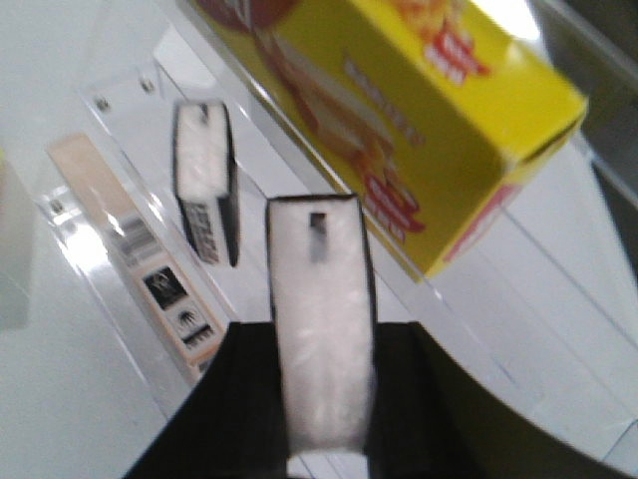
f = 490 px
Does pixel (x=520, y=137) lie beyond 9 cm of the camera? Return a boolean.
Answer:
True
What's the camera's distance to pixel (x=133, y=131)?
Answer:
41.4 cm
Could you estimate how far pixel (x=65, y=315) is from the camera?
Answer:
33.7 cm
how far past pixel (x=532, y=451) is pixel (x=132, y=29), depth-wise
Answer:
40.3 cm
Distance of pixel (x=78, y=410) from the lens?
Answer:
31.1 cm
